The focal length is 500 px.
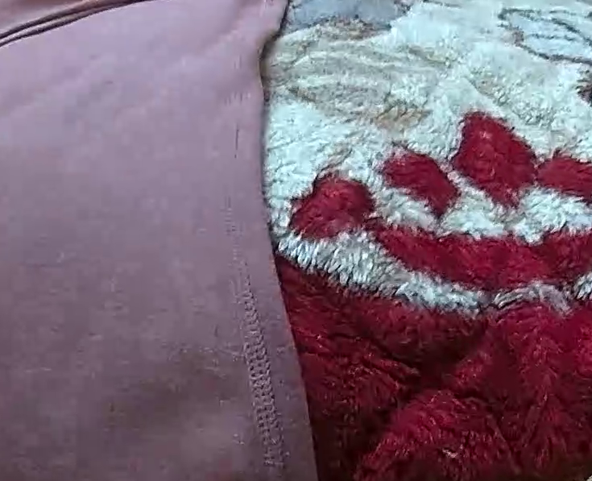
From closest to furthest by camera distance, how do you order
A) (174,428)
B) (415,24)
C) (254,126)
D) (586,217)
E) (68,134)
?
(174,428) < (586,217) < (254,126) < (68,134) < (415,24)

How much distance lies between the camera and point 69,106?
19.0cm

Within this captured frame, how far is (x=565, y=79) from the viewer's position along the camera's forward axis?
178 mm

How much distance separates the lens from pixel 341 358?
0.113 meters

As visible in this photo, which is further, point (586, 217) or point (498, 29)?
point (498, 29)

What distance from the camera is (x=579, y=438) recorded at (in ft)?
0.328

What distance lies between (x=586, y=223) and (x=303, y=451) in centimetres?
10.4

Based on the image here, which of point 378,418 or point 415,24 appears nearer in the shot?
point 378,418

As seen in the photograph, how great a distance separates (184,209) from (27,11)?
0.313 metres

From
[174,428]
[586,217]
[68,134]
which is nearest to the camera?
[174,428]

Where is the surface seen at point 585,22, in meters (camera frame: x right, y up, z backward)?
(0.155, 0.137, -0.229)

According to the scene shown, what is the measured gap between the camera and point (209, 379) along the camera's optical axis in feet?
0.358

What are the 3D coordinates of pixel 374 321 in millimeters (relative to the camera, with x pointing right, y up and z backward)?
(19, -19, -116)

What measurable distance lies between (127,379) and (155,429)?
14mm

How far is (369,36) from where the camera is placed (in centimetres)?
20.3

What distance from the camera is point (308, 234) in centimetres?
12.8

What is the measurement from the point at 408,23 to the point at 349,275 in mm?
152

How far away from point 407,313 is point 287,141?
0.212 ft

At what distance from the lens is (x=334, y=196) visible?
13.4 cm

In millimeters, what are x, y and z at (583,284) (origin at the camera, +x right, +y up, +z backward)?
(78, -7, -120)

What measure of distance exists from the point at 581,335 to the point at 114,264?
125 mm

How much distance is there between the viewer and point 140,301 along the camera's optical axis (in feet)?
0.399
